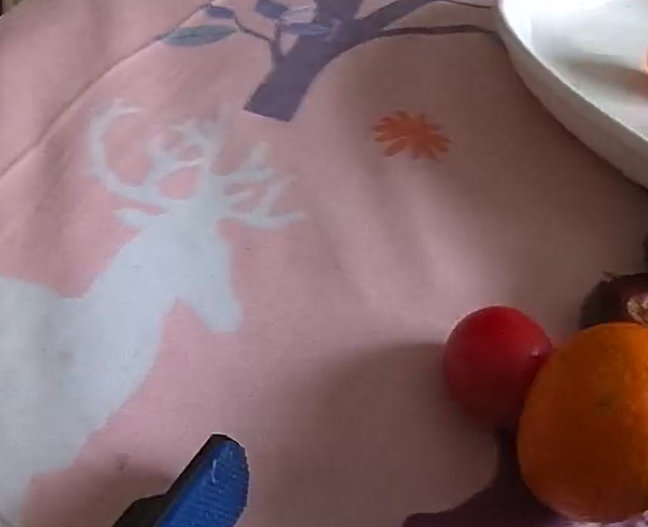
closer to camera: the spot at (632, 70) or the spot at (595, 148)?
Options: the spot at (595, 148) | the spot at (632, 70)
the spot at (595, 148)
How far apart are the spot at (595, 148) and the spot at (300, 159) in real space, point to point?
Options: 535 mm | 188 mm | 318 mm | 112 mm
112 mm
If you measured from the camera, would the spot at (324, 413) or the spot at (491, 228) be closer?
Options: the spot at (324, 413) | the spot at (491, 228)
the spot at (324, 413)
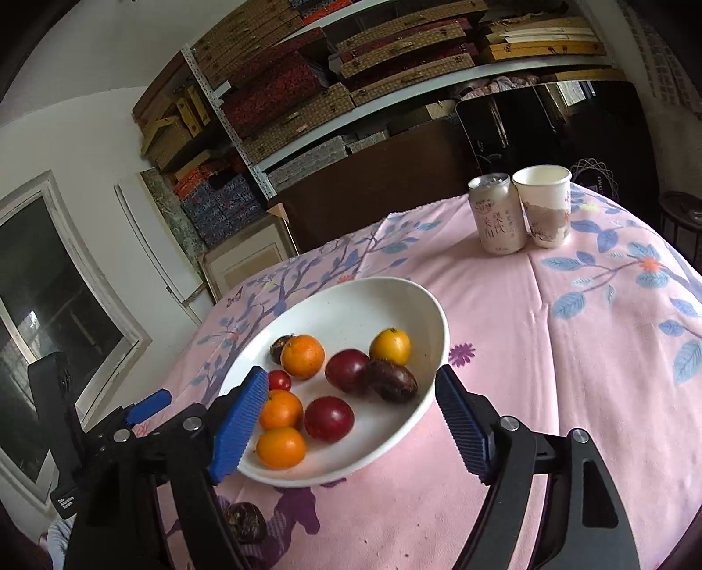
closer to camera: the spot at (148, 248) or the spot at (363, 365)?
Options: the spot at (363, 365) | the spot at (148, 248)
the spot at (363, 365)
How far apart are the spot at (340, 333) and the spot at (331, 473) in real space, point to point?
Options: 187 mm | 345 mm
187 mm
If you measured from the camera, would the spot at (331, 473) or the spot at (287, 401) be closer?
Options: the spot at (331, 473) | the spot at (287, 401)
the spot at (331, 473)
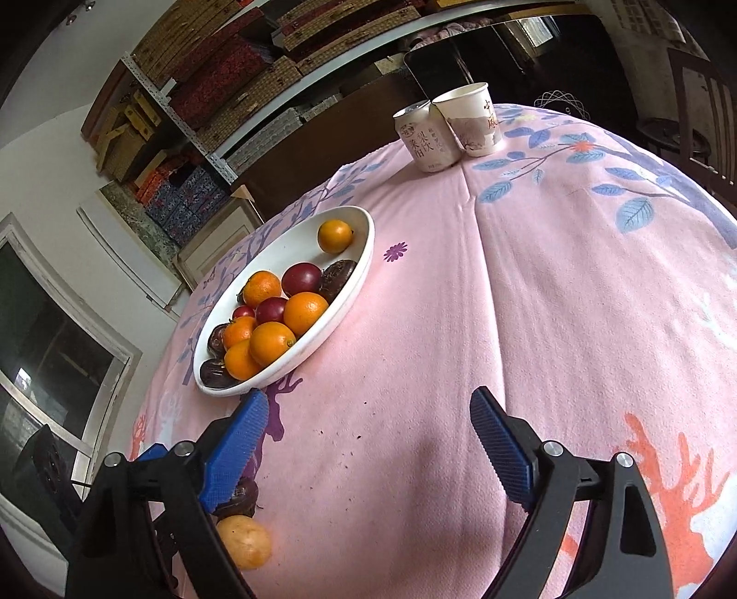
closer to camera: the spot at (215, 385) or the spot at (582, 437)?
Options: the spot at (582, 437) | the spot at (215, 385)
the spot at (582, 437)
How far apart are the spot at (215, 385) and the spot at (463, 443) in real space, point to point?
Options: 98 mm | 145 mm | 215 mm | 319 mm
215 mm
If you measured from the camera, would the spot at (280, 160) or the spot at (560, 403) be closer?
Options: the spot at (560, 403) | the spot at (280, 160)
the spot at (560, 403)
